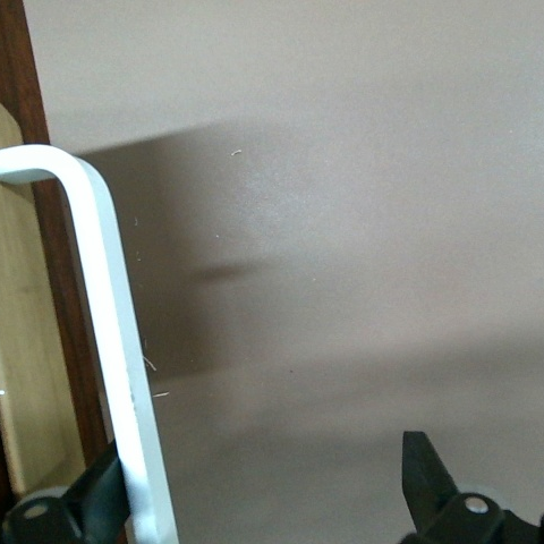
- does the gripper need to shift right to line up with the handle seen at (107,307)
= No.
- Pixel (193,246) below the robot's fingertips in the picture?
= No.
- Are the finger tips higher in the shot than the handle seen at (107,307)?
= No.
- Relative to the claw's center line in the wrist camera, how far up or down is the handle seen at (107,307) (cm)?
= up 5.6
